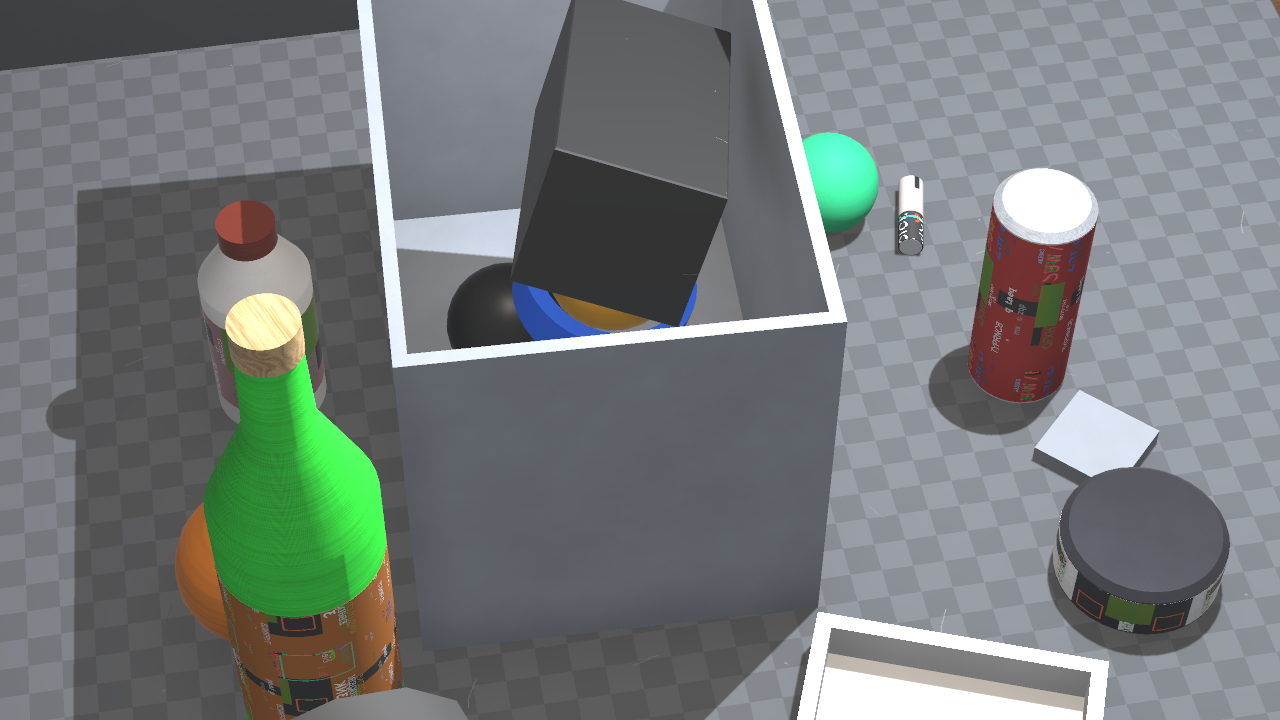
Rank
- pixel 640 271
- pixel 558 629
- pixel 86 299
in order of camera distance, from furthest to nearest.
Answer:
pixel 86 299, pixel 558 629, pixel 640 271

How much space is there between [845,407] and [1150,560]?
19.3cm

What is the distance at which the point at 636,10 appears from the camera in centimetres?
128.0

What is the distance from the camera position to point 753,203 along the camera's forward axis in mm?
1319

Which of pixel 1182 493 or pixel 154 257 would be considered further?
pixel 154 257

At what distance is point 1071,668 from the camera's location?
1.23m

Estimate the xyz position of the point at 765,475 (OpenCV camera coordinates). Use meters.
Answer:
(0.059, 0.054, 1.194)

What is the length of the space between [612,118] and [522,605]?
0.25 metres

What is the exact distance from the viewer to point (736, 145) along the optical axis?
1.36 meters

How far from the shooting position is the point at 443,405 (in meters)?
1.12

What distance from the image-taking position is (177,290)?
1.42 meters

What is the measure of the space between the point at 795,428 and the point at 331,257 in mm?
374

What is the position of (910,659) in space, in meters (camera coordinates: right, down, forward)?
(0.133, 0.148, 1.253)

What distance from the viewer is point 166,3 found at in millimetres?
1663

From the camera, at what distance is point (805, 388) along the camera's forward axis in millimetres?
1148

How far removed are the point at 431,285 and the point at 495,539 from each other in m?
0.26

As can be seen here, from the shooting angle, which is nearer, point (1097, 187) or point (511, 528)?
point (511, 528)
